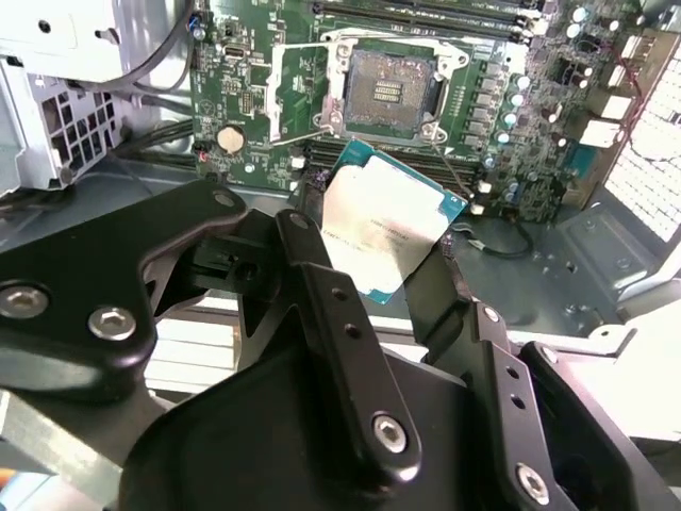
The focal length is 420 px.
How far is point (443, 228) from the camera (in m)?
0.145
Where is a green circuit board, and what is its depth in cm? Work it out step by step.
Pixel: (516, 159)
Edge pixels: (195, 110), (581, 110)
Size in the image = 581 - 195 = 386 px
Physical size: about 28.5 cm
Distance = focal length * physical size / size in the image = 420 * 28.5 / 386 = 31.0 cm
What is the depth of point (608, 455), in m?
0.087
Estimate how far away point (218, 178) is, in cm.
34.9
